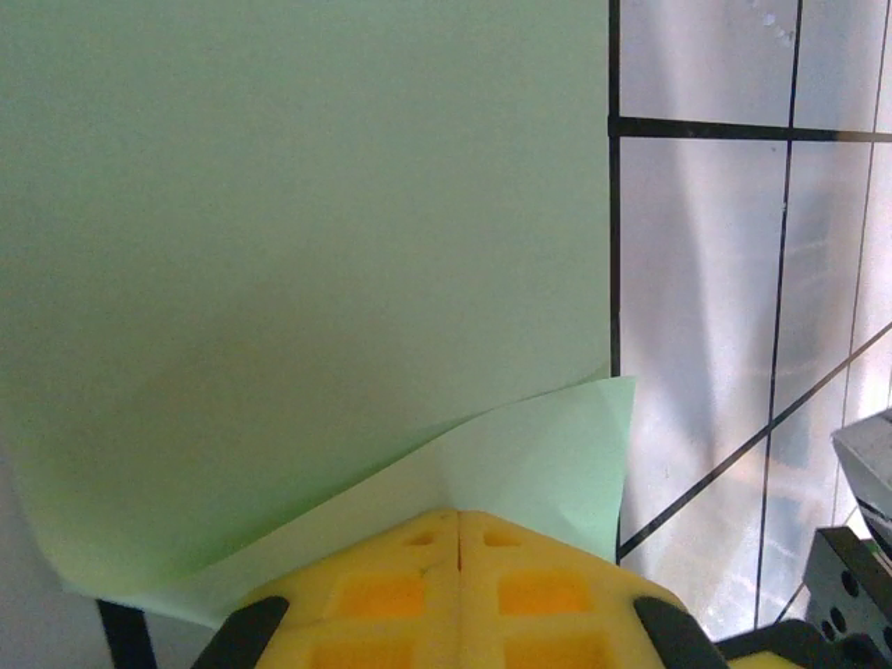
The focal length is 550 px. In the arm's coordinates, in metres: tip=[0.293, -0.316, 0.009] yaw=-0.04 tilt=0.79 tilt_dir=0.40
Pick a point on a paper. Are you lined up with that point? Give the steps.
Paper: pixel (540, 463)
Spot straight below the gripper: (444, 534)
Error right in the image ~ 0.024 m
Error up in the image ~ 0.007 m
Image right, in the arm's axes = (cos(yaw), sin(yaw)) = (cos(-0.04), sin(-0.04)) = (0.999, -0.040)
Image up, in the arm's axes = (-sin(yaw), cos(yaw)) = (0.040, 0.999)
Move = error right * image right + error up * image up = 0.024 * (0.999, -0.040) + 0.007 * (0.040, 0.999) = (0.024, 0.006) m
Target = tip + move = (0.293, -0.316) + (0.024, 0.006) = (0.317, -0.310) m
Distance to move = sqrt(0.024**2 + 0.006**2) = 0.025 m
Lined up (within 0.02 m)? 0.025 >= 0.02, so no
